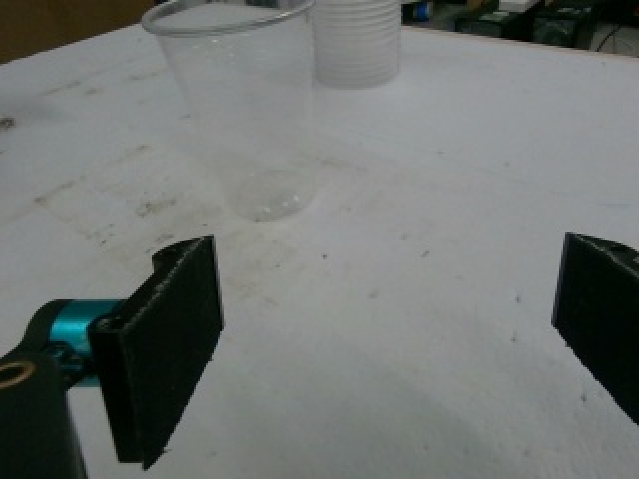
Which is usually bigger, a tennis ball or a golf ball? A tennis ball is usually bigger than a golf ball.
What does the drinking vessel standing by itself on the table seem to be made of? It seems to be made of clear plastic.
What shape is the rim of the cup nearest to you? Round, like a circle.
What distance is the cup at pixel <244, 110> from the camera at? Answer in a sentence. The depth is 18.5 cm.
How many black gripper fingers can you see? I can see two black gripper fingers, one on each side.
